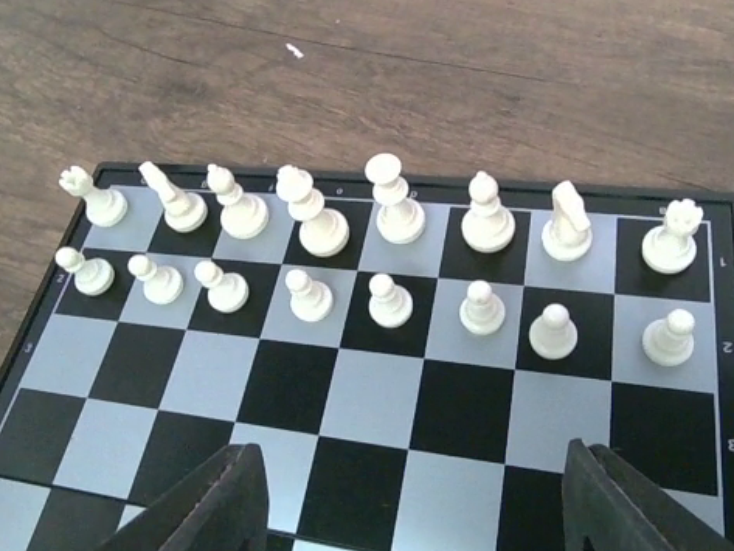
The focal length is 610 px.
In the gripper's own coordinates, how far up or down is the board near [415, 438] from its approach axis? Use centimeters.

6.6 centimeters down

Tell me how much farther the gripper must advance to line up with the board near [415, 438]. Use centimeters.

8.6 centimeters

